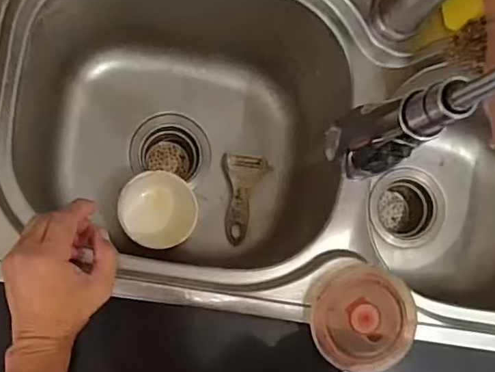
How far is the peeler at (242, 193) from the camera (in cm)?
68.9
